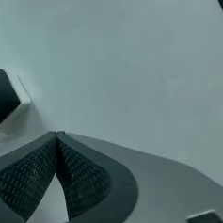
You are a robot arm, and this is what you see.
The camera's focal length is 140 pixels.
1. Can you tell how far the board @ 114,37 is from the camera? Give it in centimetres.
11.7 cm.
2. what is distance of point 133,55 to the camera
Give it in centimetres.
11.9 cm.
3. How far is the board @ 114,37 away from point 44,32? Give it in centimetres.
7.8 cm.
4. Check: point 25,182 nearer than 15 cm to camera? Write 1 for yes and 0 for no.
1
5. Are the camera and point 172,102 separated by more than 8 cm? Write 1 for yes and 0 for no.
1
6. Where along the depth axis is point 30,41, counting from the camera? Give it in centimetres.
13.1 cm.
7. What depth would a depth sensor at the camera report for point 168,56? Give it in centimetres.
11.5 cm.
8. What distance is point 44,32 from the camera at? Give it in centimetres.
12.5 cm.
